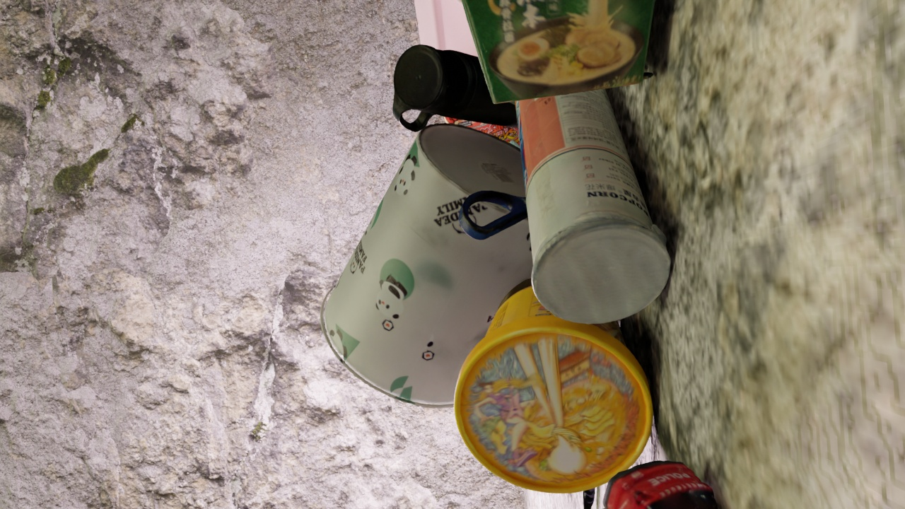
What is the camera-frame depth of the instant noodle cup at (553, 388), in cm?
43.8
